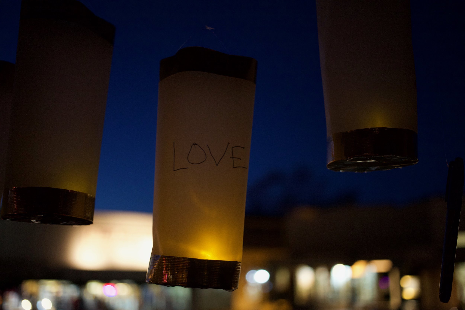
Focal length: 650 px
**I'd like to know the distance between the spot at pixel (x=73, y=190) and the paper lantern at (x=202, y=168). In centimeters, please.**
The distance is about 11.8 cm.

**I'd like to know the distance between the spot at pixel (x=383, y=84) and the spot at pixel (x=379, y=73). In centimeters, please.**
The distance is about 1.0 cm.

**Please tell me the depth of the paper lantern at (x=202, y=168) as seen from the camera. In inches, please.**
Close to 23.2 in.

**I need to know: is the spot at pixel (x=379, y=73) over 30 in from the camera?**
No.

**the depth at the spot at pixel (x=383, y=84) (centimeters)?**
Close to 55.8 cm.

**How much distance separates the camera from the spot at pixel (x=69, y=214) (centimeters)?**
Maybe 58.5 cm.

